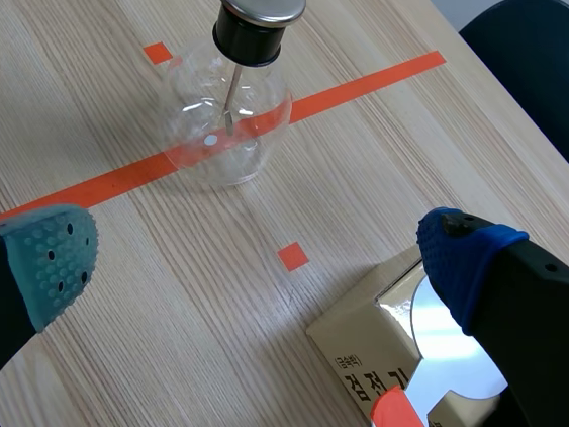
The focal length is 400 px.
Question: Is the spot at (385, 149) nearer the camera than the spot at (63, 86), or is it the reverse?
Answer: The spot at (63, 86)

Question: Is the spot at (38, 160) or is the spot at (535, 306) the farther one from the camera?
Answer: The spot at (38, 160)

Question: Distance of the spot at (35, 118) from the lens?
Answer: 29.8 cm

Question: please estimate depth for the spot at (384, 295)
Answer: 20.3 cm

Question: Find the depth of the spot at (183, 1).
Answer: 39.1 cm

